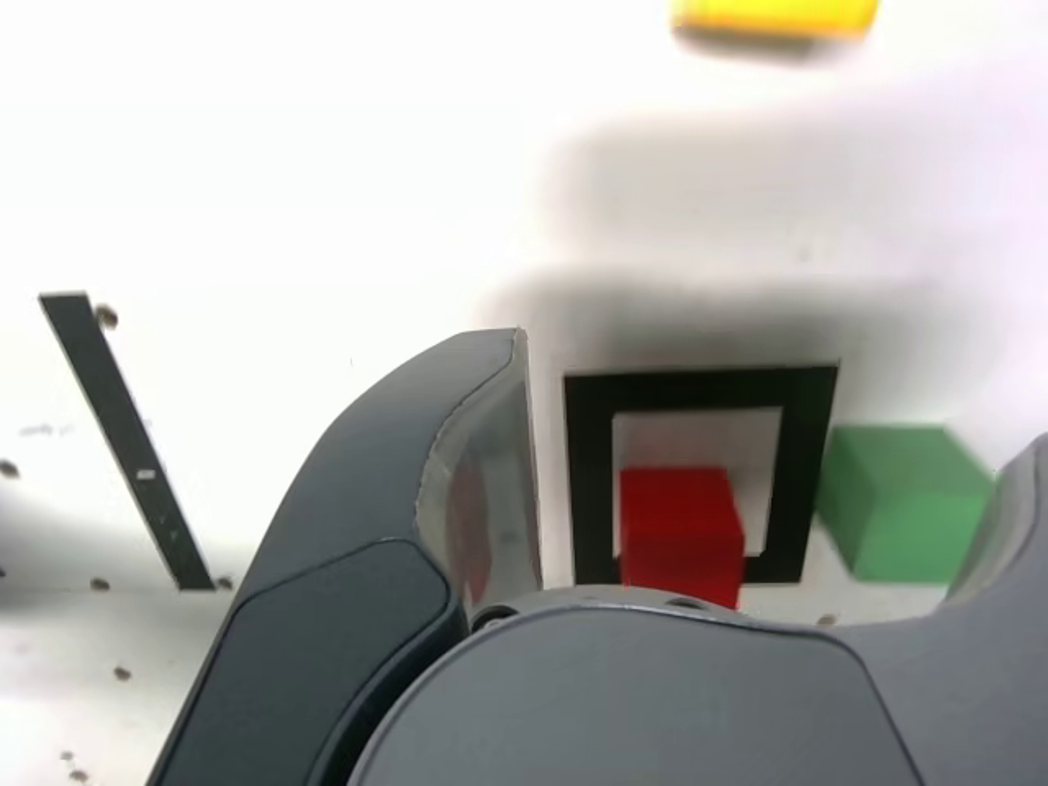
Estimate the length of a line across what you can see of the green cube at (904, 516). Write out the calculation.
True size ≈ 5.5 cm
Opposite edges: (904, 426), (904, 582)
Apparent size = 582 - 426 = 156 px
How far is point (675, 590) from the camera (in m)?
0.223
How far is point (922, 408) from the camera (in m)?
0.229
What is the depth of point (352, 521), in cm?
7.8
